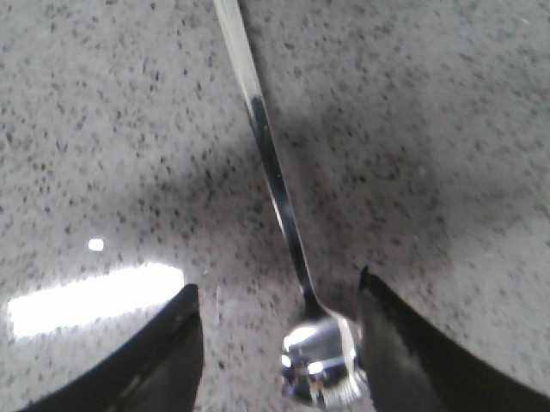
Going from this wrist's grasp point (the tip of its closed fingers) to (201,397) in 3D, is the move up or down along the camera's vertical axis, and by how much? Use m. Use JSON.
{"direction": "down", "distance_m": 0.047}

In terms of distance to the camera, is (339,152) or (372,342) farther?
(339,152)

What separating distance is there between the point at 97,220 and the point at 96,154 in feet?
0.079

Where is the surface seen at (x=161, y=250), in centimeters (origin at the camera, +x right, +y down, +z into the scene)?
(-4.1, 2.0, 15.7)

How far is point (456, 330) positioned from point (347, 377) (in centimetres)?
4.7

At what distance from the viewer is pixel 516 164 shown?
0.163 m

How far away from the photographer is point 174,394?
0.285ft

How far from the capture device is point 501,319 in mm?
170

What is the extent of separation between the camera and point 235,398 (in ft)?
0.547

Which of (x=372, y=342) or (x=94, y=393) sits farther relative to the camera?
(x=372, y=342)

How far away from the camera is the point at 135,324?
16.0 centimetres

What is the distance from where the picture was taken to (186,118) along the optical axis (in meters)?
0.152

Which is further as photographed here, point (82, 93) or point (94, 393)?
point (82, 93)

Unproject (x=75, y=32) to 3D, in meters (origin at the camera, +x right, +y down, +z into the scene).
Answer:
(-0.067, -0.056, 0.146)

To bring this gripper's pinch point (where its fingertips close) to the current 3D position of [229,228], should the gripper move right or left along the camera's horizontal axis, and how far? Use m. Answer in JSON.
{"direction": "left", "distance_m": 0.019}

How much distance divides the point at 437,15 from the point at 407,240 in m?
0.083

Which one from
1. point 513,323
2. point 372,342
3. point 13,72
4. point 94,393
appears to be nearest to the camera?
point 94,393

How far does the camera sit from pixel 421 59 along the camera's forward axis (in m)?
0.155

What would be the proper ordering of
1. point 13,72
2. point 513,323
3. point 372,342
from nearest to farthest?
1. point 372,342
2. point 13,72
3. point 513,323

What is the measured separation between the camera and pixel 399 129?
6.21 inches

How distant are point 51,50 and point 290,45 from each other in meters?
0.083

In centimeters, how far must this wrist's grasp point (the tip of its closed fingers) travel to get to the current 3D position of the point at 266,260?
4.5

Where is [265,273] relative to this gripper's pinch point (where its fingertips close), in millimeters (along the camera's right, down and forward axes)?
(-6, -2, 45)

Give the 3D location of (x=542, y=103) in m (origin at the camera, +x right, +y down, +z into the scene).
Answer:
(0.102, -0.035, 0.160)

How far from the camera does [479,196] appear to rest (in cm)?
16.3

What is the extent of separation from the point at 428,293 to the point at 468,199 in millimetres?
40
